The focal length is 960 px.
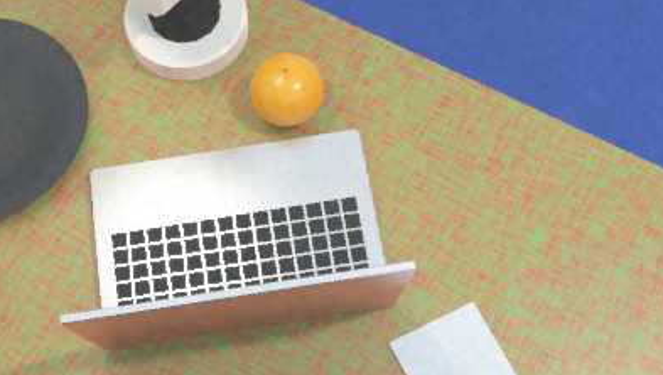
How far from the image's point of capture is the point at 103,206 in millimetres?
1025

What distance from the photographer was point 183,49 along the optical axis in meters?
1.080

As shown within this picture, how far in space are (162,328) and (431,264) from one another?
0.294m

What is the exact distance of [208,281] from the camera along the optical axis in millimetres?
990

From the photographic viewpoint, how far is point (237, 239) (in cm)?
101.1

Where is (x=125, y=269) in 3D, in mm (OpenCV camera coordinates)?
(-216, 85, 994)

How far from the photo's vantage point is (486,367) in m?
0.964

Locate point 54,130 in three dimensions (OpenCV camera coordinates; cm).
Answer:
(-30.8, -6.3, 106.6)

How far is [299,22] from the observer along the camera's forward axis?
1137 mm

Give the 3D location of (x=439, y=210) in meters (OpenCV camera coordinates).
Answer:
(0.115, 0.025, 1.040)

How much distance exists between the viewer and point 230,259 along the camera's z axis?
3.282 ft

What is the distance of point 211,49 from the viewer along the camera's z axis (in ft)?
3.545

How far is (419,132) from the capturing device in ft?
3.538
